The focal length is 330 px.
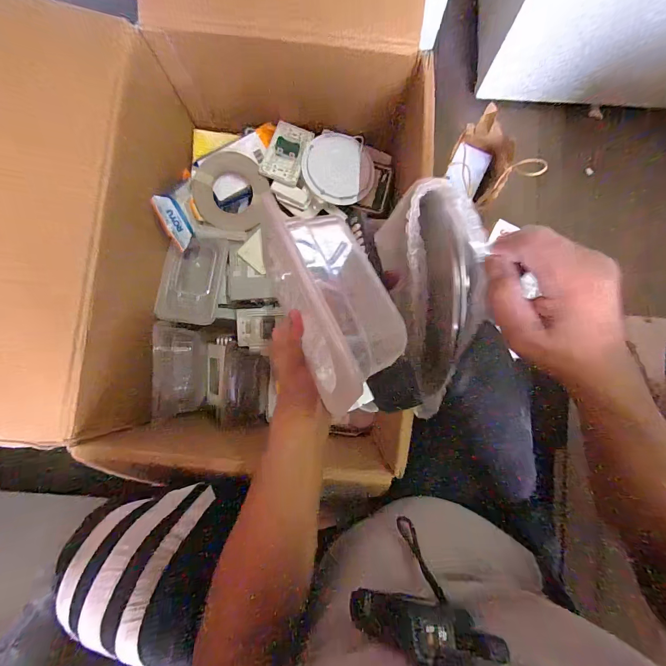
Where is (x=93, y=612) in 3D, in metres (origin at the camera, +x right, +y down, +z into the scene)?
(-0.202, 0.236, 0.281)

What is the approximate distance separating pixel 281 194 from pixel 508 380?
1.610 feet

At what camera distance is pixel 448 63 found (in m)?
0.791

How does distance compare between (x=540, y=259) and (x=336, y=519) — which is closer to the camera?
(x=540, y=259)

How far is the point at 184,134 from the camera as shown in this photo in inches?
23.71

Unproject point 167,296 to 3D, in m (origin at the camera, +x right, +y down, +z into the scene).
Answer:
(-0.294, -0.064, 0.589)

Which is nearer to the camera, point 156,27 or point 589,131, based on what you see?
point 156,27

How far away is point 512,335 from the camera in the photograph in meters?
0.241

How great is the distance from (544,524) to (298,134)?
26.59 inches

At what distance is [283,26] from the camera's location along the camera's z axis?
1.765ft

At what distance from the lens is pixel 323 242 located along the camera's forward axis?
276 mm

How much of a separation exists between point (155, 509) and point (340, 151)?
620 mm

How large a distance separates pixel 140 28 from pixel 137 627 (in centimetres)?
70.7

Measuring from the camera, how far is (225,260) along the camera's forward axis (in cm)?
62.3

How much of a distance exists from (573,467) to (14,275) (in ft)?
2.471

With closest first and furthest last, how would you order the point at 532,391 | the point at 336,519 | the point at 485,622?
the point at 485,622, the point at 532,391, the point at 336,519

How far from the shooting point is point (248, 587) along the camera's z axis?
0.961 feet

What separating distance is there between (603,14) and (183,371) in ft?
4.007

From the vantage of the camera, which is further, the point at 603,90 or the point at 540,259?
the point at 603,90

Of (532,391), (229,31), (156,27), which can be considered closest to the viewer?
(532,391)

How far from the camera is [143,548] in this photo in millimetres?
309

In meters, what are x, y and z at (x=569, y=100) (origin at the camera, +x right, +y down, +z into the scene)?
(0.619, -0.608, 0.870)

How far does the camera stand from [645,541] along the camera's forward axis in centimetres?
25.6
